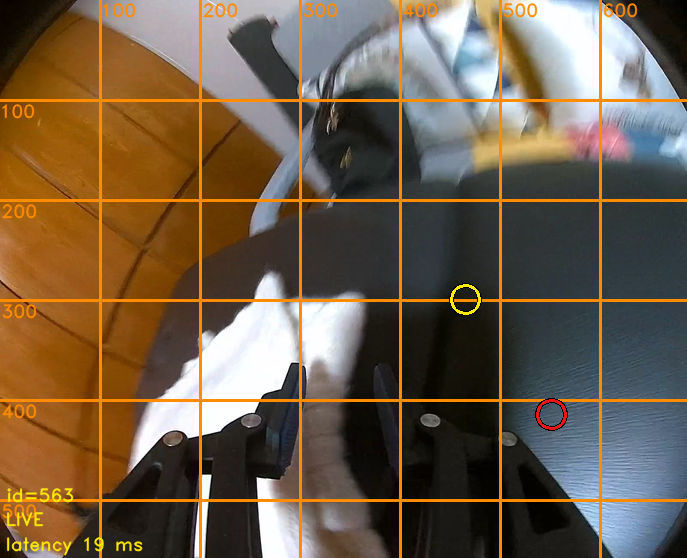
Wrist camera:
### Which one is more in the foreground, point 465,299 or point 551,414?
point 551,414

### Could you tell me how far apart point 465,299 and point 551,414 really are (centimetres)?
8.2 cm

